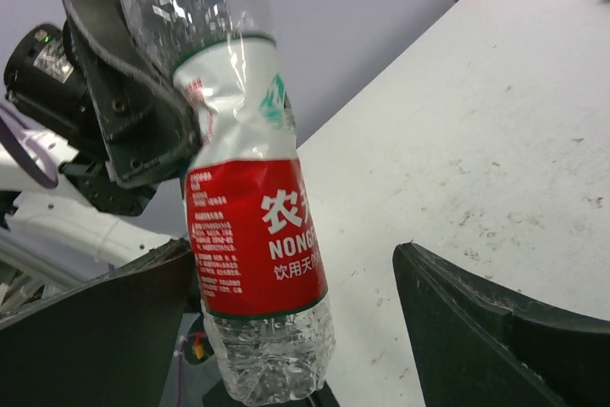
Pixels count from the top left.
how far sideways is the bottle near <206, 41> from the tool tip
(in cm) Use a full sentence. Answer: The left/right displacement of the bottle near <206, 41> relative to the tool tip is 2.8 cm to the left.
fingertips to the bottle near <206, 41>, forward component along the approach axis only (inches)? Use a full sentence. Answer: Along the gripper's pointing direction, the bottle near <206, 41> lies ahead of the fingertips by 1.5 in.
